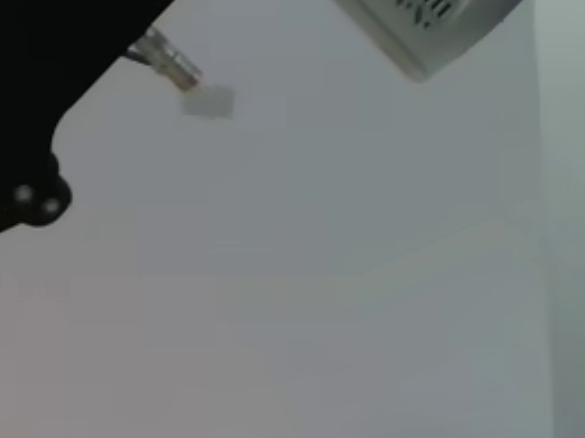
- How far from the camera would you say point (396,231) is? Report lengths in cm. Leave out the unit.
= 84.8
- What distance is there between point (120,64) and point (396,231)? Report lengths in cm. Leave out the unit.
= 20.3
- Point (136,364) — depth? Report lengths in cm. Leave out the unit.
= 88.8
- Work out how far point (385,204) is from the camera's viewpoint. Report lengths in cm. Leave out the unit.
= 84.7
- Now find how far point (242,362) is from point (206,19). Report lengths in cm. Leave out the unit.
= 21.8
